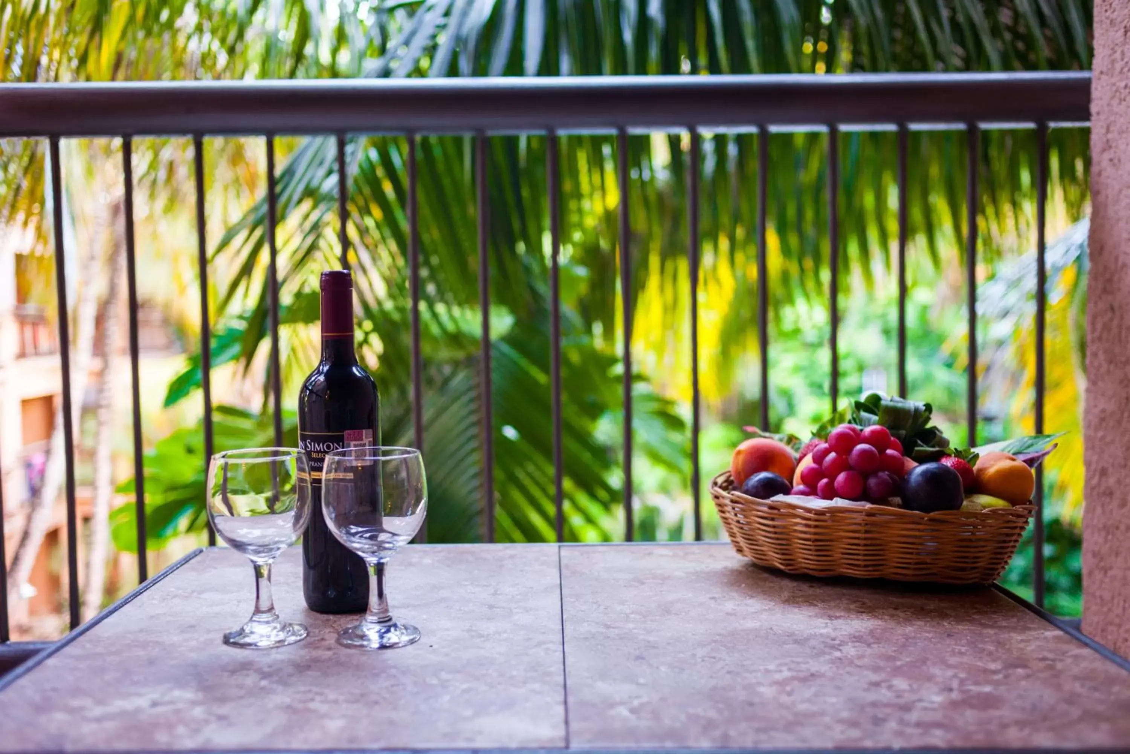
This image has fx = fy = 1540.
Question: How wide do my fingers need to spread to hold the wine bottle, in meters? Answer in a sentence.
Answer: A gripper closing on the wine bottle needs an opening of about 0.07 m.

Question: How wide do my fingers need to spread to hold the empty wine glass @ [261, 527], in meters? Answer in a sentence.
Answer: A gripper closing on the empty wine glass @ [261, 527] needs an opening of about 0.08 m.

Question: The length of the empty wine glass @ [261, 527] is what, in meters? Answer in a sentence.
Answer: The longest side of the empty wine glass @ [261, 527] is approximately 0.17 m.

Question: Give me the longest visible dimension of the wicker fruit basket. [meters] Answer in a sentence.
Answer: At its longest, the wicker fruit basket measures roughly 0.27 m.

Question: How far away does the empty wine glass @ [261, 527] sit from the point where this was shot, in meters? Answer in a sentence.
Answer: The range from the camera to the empty wine glass @ [261, 527] is 1.29 m.

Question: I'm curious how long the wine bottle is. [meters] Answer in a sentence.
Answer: The estimate for the length of the wine bottle is 0.30 m.

